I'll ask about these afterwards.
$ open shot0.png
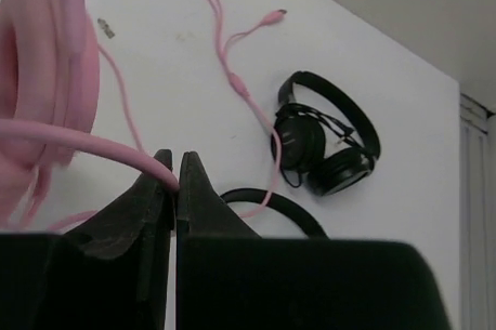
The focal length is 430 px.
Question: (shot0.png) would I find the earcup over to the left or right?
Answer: right

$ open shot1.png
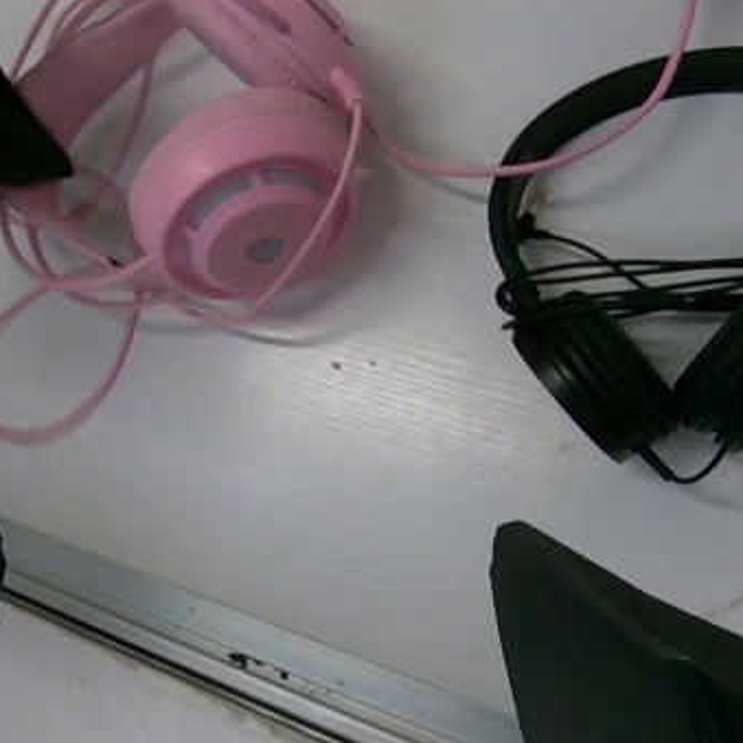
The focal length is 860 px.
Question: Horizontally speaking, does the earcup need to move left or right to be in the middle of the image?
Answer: right

